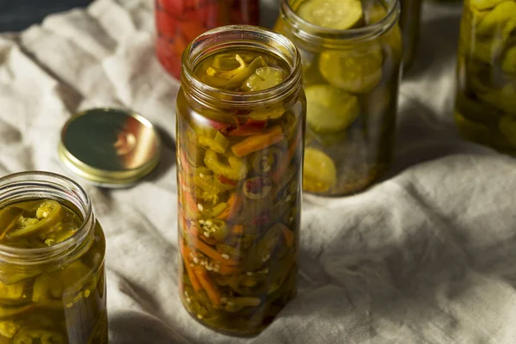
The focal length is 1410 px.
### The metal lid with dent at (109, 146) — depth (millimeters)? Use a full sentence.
In this image, the depth of the metal lid with dent at (109, 146) is roughly 915 mm.

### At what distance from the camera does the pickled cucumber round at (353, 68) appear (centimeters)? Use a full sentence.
Along the camera's viewing axis, the pickled cucumber round at (353, 68) is 83.7 cm out.

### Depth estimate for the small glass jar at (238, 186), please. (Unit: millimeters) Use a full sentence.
From where the picture was taken, the small glass jar at (238, 186) is about 740 mm away.

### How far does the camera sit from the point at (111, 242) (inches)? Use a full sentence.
Measured from the camera, the point at (111, 242) is 34.0 in away.

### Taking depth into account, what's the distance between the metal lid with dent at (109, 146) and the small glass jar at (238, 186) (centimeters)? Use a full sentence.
The metal lid with dent at (109, 146) and the small glass jar at (238, 186) are 19.7 cm apart.

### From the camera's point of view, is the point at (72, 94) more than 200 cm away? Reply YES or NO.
NO.

